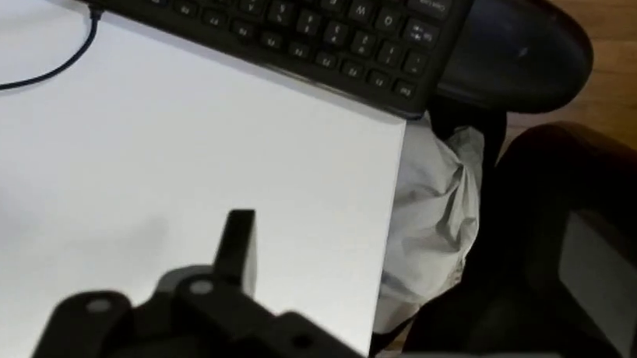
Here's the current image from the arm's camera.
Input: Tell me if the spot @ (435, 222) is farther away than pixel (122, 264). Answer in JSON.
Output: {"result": true}
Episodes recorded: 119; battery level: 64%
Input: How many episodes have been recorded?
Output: A total of 119 episodes have been recorded.
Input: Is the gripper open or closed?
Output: It is unclear from this view
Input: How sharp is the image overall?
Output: Somewhat soft and grainy
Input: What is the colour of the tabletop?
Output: White
